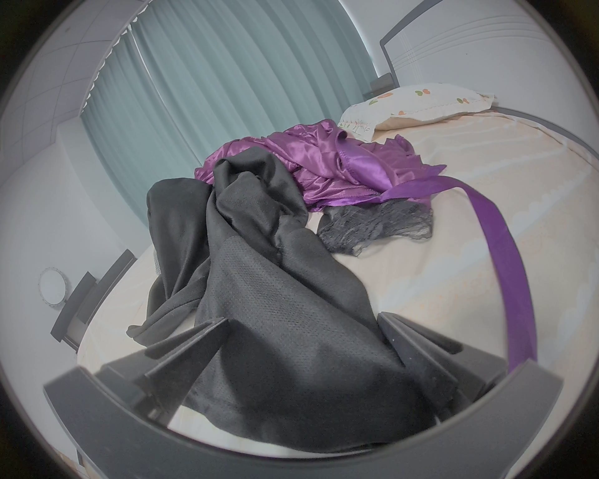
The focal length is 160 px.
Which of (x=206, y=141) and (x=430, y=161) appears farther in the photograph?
(x=206, y=141)

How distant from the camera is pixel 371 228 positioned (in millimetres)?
118

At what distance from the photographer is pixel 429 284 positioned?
0.242 feet

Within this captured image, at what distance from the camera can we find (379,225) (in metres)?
0.116

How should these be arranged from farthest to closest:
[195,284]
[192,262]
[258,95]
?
[258,95]
[192,262]
[195,284]

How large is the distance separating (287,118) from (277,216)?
1312mm

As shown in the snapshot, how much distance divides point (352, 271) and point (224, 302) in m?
0.087

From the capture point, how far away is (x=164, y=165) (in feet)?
4.389

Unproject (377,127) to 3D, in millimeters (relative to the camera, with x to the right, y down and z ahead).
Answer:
(192, -276, 325)

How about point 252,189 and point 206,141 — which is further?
point 206,141

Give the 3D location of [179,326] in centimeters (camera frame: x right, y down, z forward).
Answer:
(-12.4, 8.9, 13.1)

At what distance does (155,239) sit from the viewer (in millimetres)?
154

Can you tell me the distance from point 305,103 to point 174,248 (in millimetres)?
1361

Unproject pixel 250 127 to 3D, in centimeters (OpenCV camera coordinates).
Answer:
(-39.8, -92.9, 113.8)

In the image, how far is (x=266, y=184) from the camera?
194 mm

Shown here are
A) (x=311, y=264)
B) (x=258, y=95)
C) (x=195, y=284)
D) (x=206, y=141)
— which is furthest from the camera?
(x=206, y=141)

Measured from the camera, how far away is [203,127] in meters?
1.121

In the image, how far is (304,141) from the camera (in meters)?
0.190

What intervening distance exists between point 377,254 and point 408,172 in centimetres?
10.0

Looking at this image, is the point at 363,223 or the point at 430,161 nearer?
the point at 363,223

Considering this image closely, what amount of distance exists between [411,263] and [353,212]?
65 mm

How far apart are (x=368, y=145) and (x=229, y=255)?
0.209m

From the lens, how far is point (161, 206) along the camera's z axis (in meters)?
0.159
